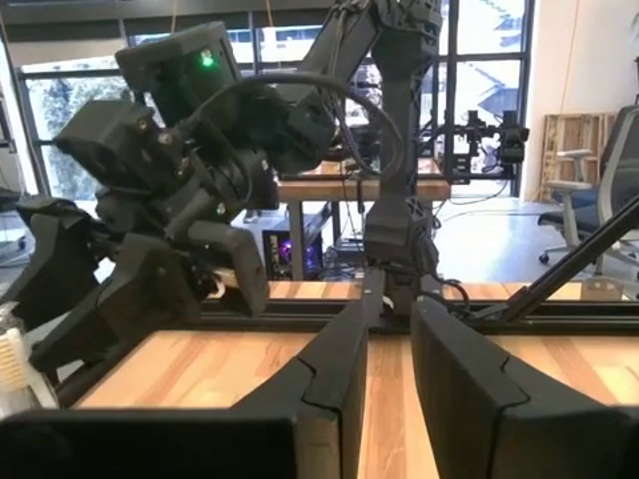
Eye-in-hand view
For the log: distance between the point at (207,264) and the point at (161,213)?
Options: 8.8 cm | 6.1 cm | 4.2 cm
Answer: 4.2 cm
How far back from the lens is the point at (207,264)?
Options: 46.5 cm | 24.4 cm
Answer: 24.4 cm
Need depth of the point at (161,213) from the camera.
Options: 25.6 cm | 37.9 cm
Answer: 25.6 cm
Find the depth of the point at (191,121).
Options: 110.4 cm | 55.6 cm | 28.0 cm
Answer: 28.0 cm
